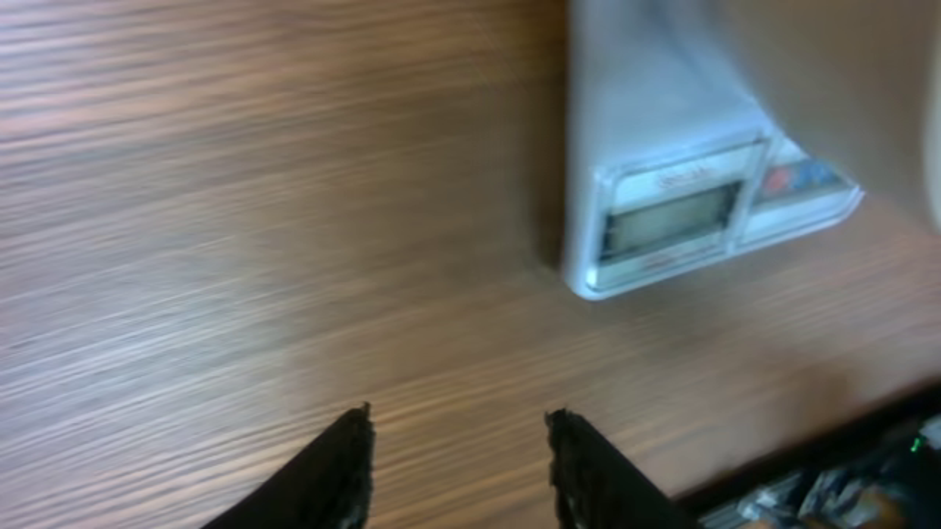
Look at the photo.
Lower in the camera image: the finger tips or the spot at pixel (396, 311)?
the finger tips

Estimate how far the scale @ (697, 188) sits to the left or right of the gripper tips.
right 3.4 in

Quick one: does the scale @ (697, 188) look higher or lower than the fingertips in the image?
higher

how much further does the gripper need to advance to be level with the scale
about 4.0 in

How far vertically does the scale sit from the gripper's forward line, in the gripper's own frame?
up 0.8 in

